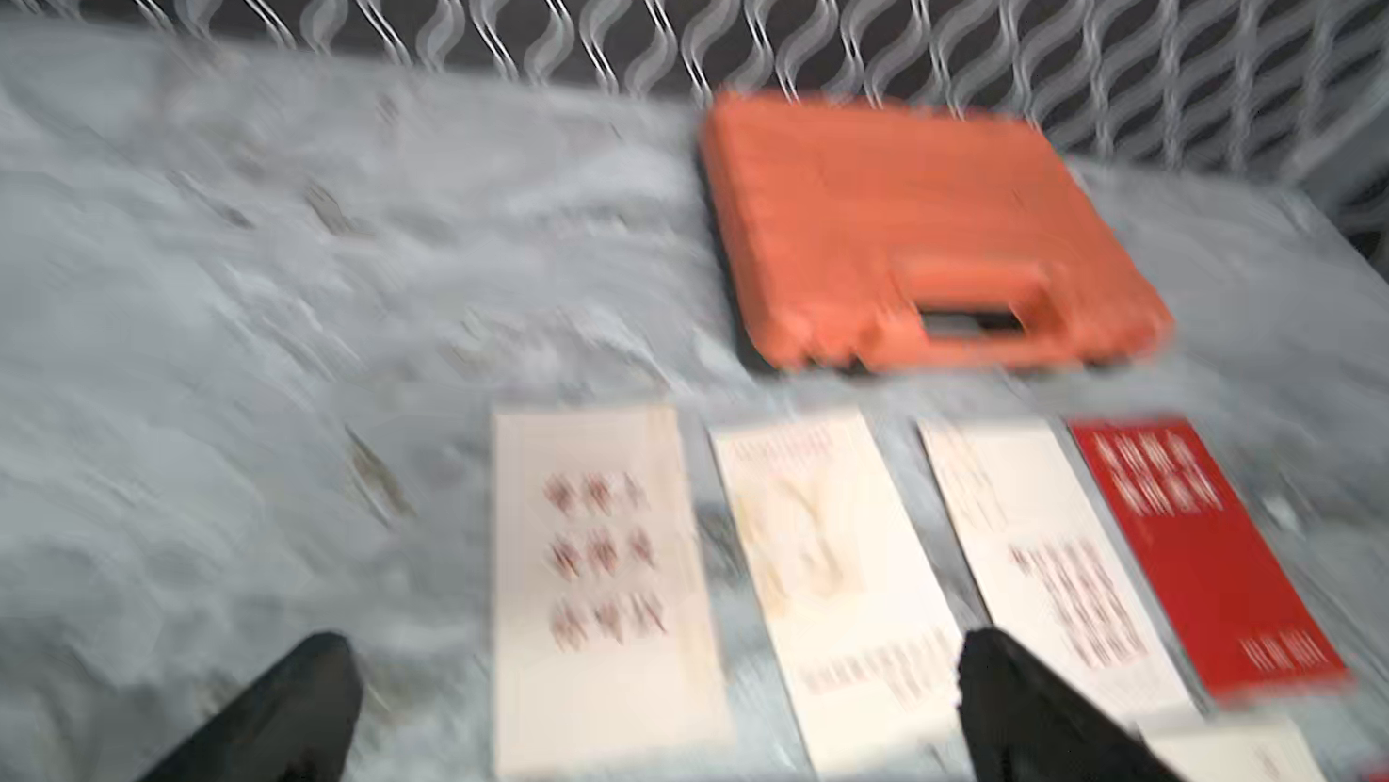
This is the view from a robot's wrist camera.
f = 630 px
Would a robot that believes the red card at (1251, 636) is further left than the cream card at (610, 683) in this view be mistaken?

yes

If a person has spotted the red card at (1251, 636), is looking rightward in the picture the right advice for finding the cream card at (610, 683)?

no

